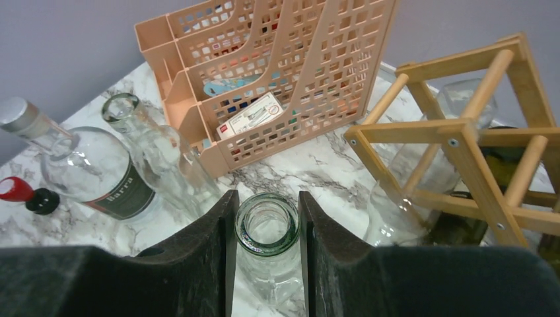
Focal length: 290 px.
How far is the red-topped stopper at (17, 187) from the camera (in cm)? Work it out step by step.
Real size ≈ 3.6 cm
Edges: (17, 177), (17, 201)
Size in pixels = 201 − 177 = 24 px
Distance = focal length × real size / size in pixels = 290 × 3.6 / 24 = 43.5 cm
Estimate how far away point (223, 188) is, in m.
0.461
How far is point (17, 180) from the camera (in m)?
0.410
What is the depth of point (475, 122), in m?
0.217
